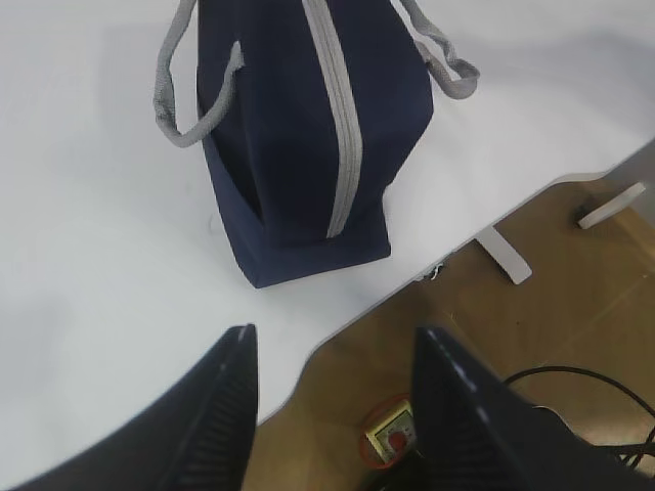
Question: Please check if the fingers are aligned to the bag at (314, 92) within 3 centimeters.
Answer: no

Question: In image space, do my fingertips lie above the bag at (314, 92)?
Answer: No.

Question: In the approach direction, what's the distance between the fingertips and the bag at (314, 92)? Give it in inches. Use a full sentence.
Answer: The approach depth from the fingertips to the bag at (314, 92) is about 7.6 inches.

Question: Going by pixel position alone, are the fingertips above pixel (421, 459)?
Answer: Yes.

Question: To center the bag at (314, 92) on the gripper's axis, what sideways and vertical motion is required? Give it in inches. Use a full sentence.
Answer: To line the gripper up with the bag at (314, 92) in its own frame, it should move 0.4 inches left and 1.8 inches up.

